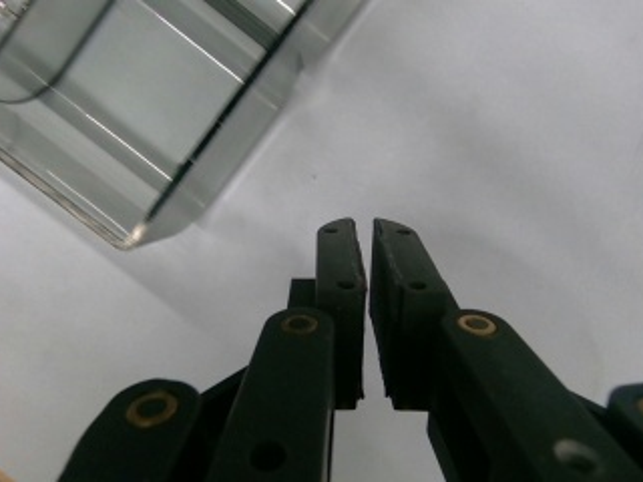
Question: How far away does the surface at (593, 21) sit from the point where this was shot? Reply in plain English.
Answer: Roughly 134 mm.

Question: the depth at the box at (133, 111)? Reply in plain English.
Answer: Maybe 137 mm.

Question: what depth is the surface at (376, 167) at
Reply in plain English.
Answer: 138 mm or so.

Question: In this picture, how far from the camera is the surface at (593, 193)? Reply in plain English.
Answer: I'd estimate 139 mm.

